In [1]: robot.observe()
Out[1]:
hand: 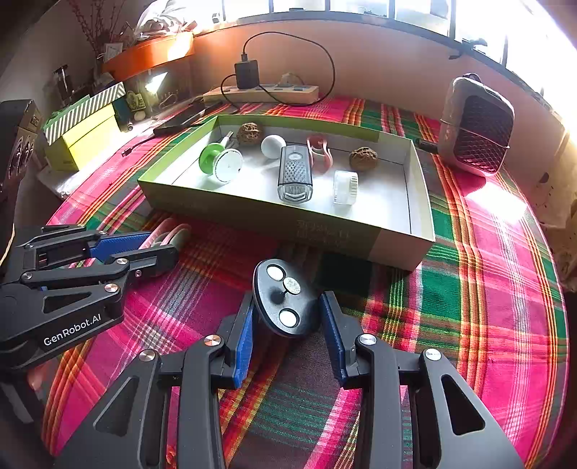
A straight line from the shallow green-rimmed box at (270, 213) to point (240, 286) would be 2.0 inches long.
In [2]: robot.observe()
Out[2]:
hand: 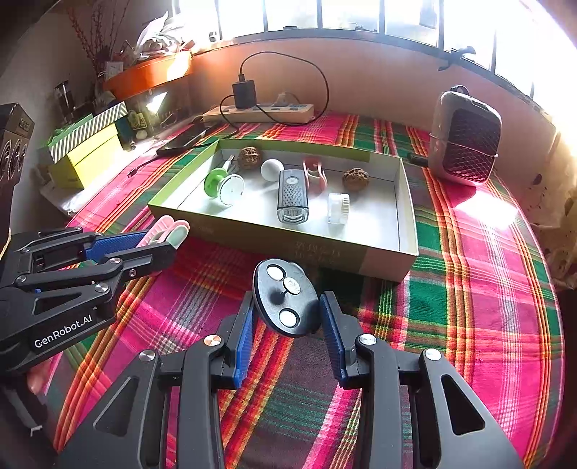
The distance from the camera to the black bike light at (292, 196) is 7.7 inches.
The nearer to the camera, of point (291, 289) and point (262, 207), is point (291, 289).
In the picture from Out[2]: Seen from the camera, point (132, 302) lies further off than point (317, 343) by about 0.9 inches.
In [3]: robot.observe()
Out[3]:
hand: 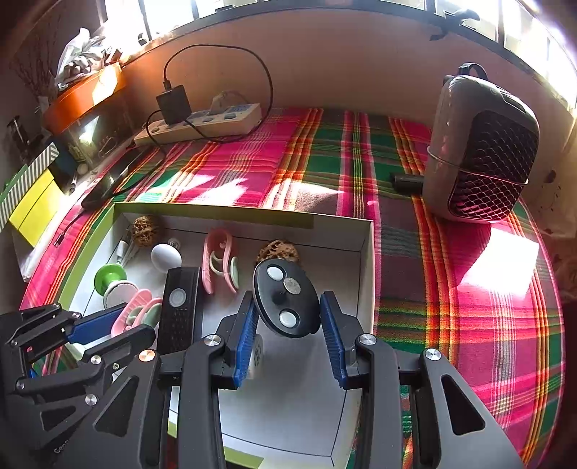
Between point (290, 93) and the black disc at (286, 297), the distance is 14.7 inches.
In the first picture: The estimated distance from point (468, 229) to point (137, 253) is 10.8 inches.
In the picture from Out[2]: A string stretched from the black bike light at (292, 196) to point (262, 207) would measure 1.7 inches.
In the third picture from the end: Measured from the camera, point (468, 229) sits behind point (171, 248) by 1.1 inches.
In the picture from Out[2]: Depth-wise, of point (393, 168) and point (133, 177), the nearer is point (393, 168).
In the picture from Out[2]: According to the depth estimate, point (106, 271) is 3.3 inches from the camera.
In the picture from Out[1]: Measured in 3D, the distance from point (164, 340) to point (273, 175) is 6.8 inches.
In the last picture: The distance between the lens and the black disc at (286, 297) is 4.4 inches.
